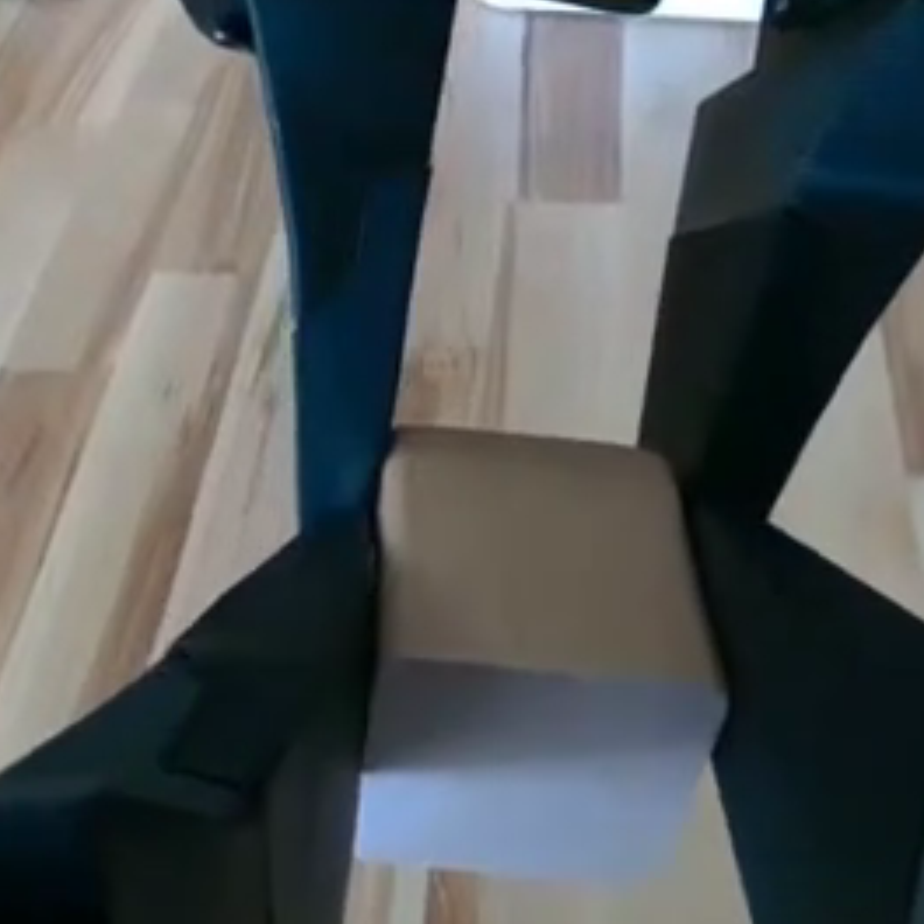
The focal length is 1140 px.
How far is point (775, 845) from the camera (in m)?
0.082
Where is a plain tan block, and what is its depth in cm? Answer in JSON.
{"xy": [530, 610], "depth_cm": 9.4}
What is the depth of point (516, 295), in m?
0.412
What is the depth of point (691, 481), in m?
0.116
